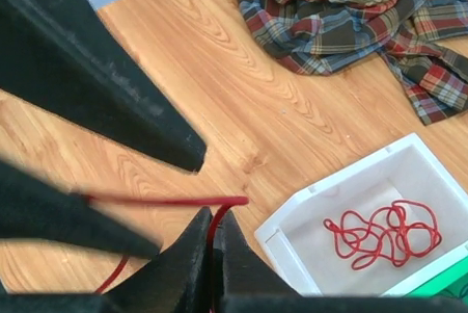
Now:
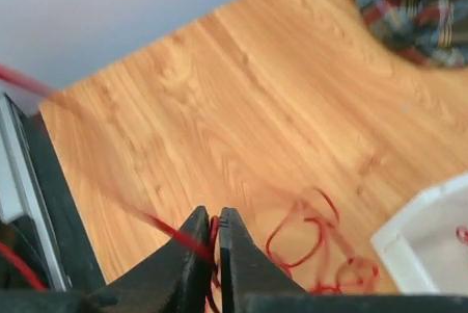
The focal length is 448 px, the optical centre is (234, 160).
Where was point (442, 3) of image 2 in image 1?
[314, 16]
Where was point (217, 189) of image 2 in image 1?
[114, 190]
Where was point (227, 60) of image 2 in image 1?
hidden
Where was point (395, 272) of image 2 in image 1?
[276, 260]
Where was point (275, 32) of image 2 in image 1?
[165, 33]
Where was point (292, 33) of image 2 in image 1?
[181, 35]
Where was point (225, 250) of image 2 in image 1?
on the gripper
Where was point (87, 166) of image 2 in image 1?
out of view
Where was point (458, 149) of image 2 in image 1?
[326, 148]
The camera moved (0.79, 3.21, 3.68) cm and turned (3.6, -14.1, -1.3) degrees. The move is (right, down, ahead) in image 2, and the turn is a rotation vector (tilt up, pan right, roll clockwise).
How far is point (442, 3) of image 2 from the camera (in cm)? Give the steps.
Same point in image 1: (314, 16)
Lens distortion: small
With the camera's turn undone = (314, 16) rotated by (-3.6, 14.1, 1.3) degrees = (436, 40)
Disparity in y = 40 - 3 = 37 px
Pixels from centre = 40 - 160 = -120 px
Depth = (focal length * move down - pixels from centre * move ahead) / disparity = (448 * 3.21 - (-120) * 3.68) / 37 = (1438.08 - (-441.6)) / 37 = 1879.68 / 37 = 50.8 cm
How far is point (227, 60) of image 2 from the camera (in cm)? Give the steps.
Same point in image 1: hidden, so can't triangulate
Estimated depth ~ 56.6 cm
